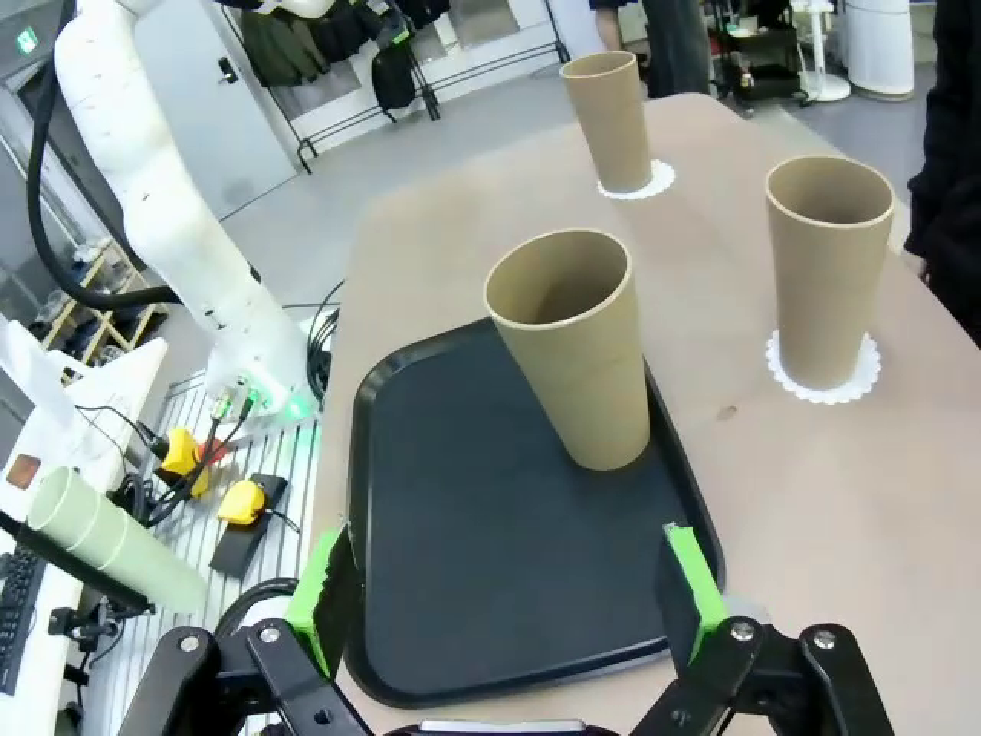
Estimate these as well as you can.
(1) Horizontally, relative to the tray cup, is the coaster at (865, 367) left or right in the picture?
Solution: Right.
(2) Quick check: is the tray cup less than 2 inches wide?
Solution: No.
